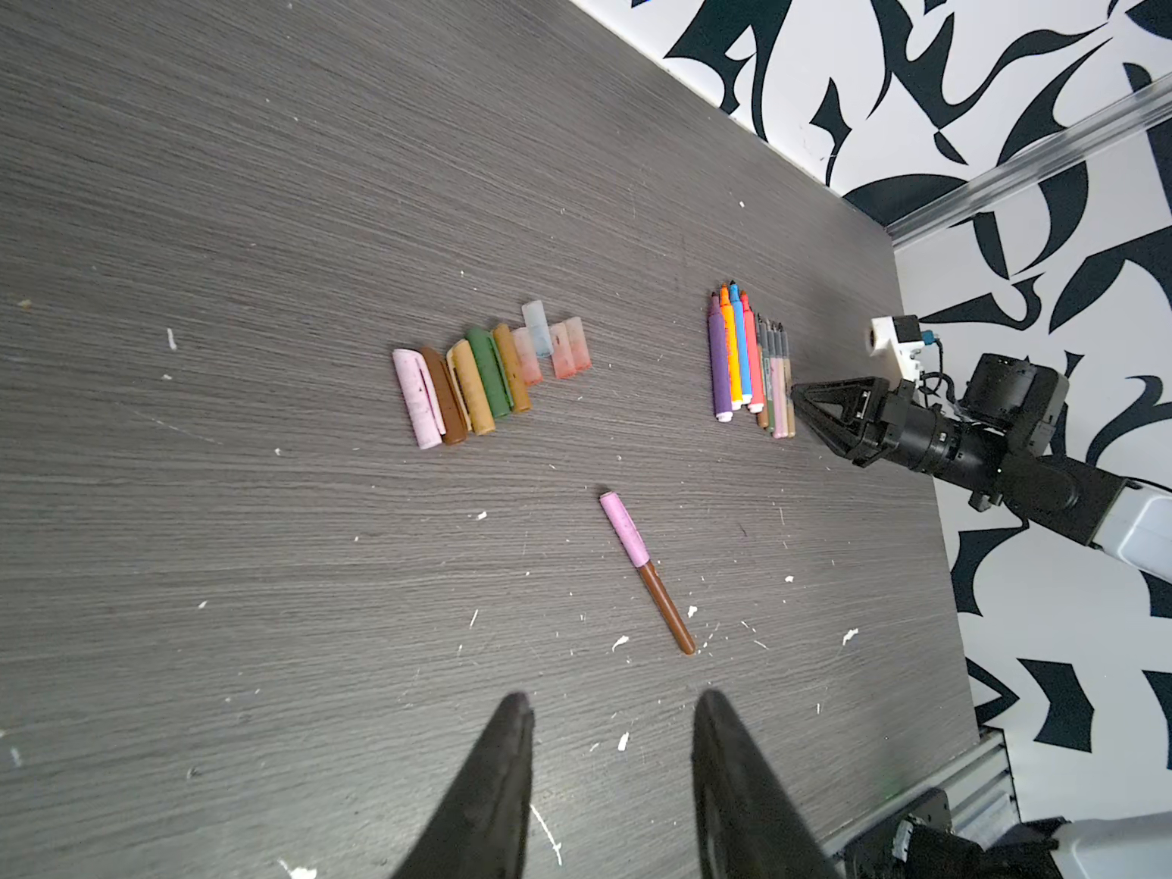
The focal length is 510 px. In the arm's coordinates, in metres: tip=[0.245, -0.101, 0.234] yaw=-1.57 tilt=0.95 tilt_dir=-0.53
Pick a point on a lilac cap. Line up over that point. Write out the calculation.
Lilac cap: at (624, 529)
Going straight down, the gripper lands at: (356, 652)
Gap right in the image ≈ 0.170 m
Gap up in the image ≈ 0.073 m
Image right, in the arm's axes = (cos(yaw), sin(yaw)) = (cos(-1.57), sin(-1.57)) = (0.001, -1.000)
Image up, in the arm's axes = (-sin(yaw), cos(yaw)) = (1.000, 0.001)
Move = gap right × image right + gap up × image up = 0.170 × (0.001, -1.000) + 0.073 × (1.000, 0.001) = (0.073, -0.170) m
New position = tip + move = (0.245, -0.101) + (0.073, -0.170) = (0.318, -0.271) m
Distance to move = √(0.073² + (-0.170)²) = 0.185 m
Lined up before the move (within 0.02 m)? 0.185 ≥ 0.02, so no
